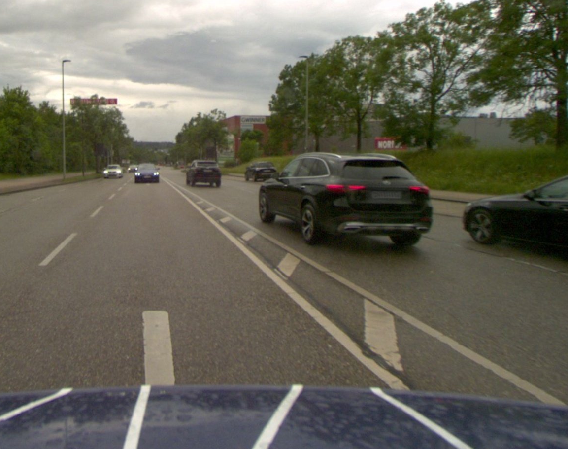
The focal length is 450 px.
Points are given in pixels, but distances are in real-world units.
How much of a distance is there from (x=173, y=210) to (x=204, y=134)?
4705 cm

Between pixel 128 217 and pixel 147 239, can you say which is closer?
pixel 147 239

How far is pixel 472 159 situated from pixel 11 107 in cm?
3986

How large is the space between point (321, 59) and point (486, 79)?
33075mm

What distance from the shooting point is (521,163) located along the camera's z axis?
1016 inches

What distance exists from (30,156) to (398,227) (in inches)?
1785

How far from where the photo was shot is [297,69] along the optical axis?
49814 millimetres

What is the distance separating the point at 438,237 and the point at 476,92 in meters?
24.6

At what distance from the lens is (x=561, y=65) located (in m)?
21.4

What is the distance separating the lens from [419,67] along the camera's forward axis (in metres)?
31.6

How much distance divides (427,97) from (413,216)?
2992 centimetres

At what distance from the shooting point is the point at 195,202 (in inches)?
675

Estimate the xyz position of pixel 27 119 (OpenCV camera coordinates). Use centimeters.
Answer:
(-2774, -1116, 4298)

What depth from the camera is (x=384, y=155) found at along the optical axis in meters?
38.3

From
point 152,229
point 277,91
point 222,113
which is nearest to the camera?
point 152,229

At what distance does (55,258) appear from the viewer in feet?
23.2

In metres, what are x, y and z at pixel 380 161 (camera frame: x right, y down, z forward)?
(6.66, -4.83, 37.08)

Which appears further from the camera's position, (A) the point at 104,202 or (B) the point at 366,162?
(B) the point at 366,162

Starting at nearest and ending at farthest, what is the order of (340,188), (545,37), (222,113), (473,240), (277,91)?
(473,240)
(340,188)
(545,37)
(277,91)
(222,113)

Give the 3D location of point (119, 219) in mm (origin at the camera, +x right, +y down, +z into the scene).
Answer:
(-4610, -65, 12084)

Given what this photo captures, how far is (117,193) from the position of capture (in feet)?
69.0

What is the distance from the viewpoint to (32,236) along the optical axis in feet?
30.0

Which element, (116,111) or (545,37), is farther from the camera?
(116,111)
